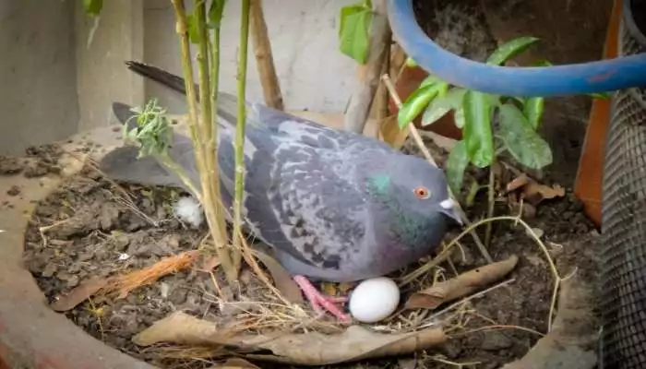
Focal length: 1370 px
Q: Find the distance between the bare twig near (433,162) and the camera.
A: About 109.9 centimetres.
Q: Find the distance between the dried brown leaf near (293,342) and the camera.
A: About 93.4 centimetres.
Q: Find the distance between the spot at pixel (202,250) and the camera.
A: About 104.3 centimetres.
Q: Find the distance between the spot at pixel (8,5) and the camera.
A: About 123.3 centimetres.
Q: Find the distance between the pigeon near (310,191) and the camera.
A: About 101.7 centimetres.
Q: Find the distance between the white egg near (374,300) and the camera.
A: About 99.6 centimetres.
